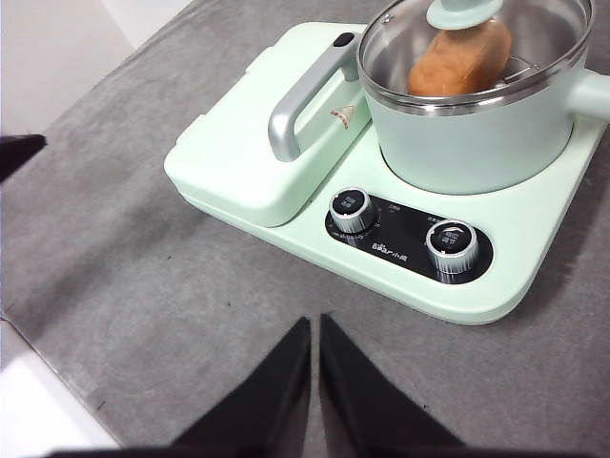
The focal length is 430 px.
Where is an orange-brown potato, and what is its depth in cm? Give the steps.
Pixel: (464, 61)
Endpoints: (411, 72), (509, 50)
Size in pixels = sqrt((509 - 411)^2 + (72 - 50)^2) = 100 px
Real size ≈ 7.2 cm
Depth = focal length * real size / size in pixels = 430 * 7.2 / 100 = 31.0 cm
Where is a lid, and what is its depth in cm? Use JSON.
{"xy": [549, 31], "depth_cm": 30.6}
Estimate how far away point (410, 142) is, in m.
0.31
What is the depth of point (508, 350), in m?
0.31
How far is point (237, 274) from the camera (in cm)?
43.5
